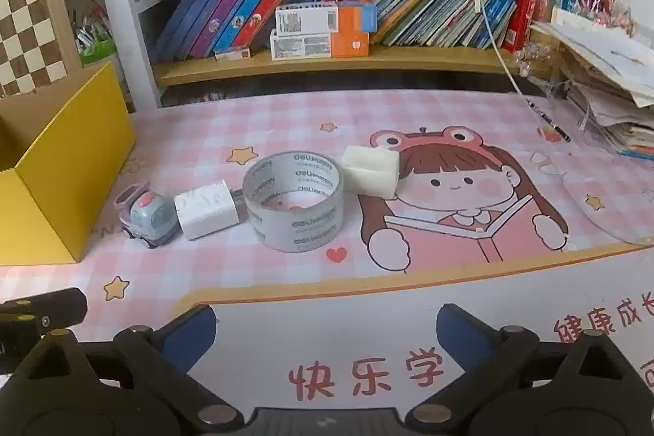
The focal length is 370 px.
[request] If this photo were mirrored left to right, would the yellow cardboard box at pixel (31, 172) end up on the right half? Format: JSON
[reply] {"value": "yes"}
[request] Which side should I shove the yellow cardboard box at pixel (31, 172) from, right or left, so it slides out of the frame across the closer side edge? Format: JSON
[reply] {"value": "right"}
